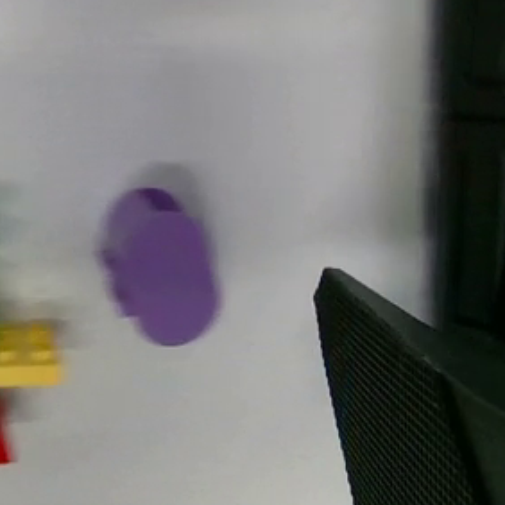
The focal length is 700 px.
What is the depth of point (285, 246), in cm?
33.8
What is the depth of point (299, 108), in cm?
31.5
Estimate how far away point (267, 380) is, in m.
0.363
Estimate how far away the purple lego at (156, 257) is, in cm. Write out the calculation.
Physical size ≈ 6.9 cm
Endpoints: (135, 190), (183, 343)
Size in the image = √((183 − 135)² + (343 − 190)²) = 160 px
Depth = focal length × physical size / size in the image = 700 × 6.9 / 160 = 30.2 cm
